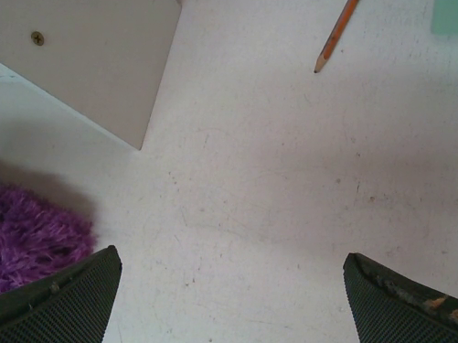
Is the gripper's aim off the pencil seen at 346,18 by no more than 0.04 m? No
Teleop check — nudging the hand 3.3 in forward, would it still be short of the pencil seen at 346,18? Yes
